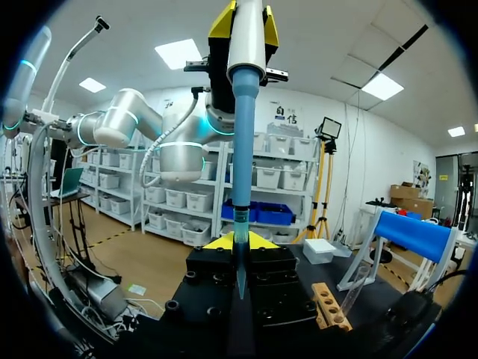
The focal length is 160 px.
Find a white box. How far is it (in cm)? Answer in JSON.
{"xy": [199, 201], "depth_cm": 191.9}
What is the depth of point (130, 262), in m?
1.210
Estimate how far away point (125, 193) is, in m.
2.180
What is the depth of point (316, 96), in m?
2.338
